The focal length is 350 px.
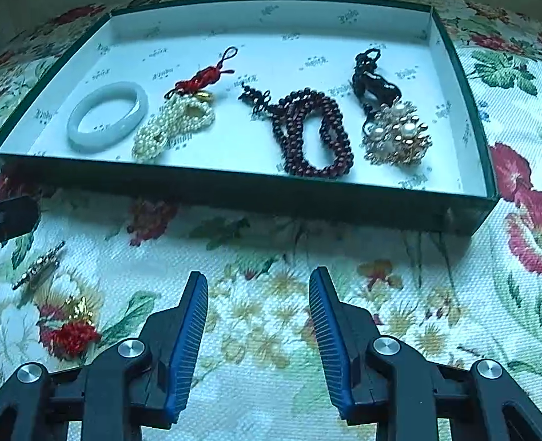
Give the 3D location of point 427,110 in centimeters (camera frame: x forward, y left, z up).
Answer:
(21.9, -11.0, 7.5)

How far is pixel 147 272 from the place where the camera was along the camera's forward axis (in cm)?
17.5

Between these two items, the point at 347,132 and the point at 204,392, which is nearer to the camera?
the point at 204,392

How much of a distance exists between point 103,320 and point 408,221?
163 mm

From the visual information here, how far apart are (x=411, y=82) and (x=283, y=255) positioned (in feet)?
0.55

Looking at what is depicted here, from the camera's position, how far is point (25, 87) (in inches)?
12.00

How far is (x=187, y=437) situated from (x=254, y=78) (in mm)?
239

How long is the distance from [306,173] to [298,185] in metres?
0.03

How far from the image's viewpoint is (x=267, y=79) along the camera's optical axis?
25.0 cm

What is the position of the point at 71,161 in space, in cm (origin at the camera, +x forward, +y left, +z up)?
(17.7, 11.5, 3.3)

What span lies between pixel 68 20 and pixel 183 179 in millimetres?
510

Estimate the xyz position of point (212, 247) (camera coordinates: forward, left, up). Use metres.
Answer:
(0.180, 0.030, -0.014)

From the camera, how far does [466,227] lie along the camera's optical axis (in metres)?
0.16

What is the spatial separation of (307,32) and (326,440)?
0.31m

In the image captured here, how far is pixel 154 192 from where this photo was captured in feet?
0.63

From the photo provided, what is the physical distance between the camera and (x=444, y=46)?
0.721ft

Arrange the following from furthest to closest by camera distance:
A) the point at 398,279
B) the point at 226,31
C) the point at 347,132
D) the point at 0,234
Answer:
the point at 226,31 → the point at 347,132 → the point at 398,279 → the point at 0,234

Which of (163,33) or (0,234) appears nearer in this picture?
(0,234)

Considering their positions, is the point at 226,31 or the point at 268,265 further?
the point at 226,31

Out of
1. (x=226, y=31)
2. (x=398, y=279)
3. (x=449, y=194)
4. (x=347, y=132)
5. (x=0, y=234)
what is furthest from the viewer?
(x=226, y=31)

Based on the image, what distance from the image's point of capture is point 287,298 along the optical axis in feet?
0.53

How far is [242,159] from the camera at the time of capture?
0.686ft

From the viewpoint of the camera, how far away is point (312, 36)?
280 mm
